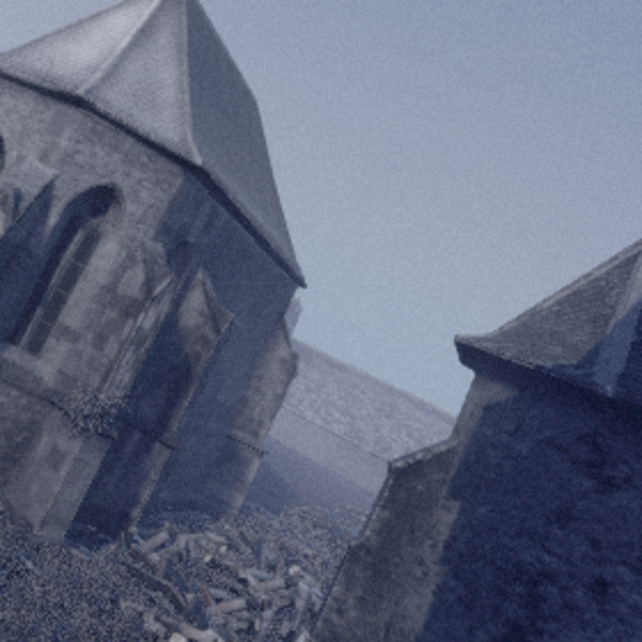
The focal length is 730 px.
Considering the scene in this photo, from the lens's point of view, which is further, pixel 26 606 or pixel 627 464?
pixel 627 464

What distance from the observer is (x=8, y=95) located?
44.5 feet

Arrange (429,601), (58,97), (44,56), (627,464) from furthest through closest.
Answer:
(429,601) → (627,464) → (44,56) → (58,97)

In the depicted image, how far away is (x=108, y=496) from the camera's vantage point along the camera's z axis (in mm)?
16450

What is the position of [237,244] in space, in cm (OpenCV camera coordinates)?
(-219, -202, 1861)

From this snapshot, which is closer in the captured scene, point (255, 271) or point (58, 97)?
point (58, 97)

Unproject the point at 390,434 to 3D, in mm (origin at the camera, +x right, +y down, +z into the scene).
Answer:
(5617, 9193, 69485)

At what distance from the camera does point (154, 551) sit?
53.2 ft

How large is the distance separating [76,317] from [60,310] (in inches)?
18.8

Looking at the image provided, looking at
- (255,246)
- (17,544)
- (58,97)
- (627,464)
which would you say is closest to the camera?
(17,544)

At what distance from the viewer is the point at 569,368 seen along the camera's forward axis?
15.8 metres

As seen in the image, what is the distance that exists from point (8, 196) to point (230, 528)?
12.9 metres

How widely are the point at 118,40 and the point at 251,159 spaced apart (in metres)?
6.62

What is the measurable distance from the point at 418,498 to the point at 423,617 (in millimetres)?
2230

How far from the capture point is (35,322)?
14.1 m

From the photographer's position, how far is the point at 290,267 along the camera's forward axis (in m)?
22.5

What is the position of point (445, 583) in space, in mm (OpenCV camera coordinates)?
(2342, 5022, 16695)

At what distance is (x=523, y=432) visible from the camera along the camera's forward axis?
654 inches

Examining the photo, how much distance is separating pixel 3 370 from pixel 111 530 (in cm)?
453

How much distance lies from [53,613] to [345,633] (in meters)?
7.70

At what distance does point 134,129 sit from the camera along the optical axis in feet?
45.2

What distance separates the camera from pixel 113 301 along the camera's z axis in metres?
14.4

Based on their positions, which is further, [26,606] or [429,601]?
[429,601]
